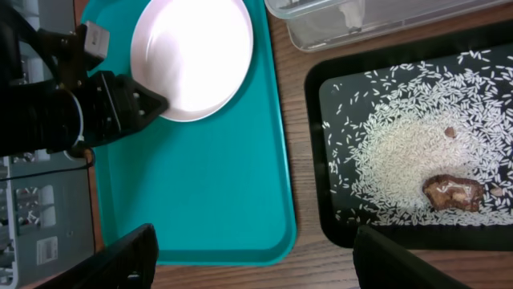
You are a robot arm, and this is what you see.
To line up with the teal tray near (193, 177), the gripper must shift left.
To line up with the white plate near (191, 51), the gripper must shift left.
To line up with the black tray near (490, 238), the gripper must shift right.
The fingertips would draw even with the white plate after a forward move of 29.8 centimetres.
Seen from the hand camera, aiming at the white plate calls for a shift up.
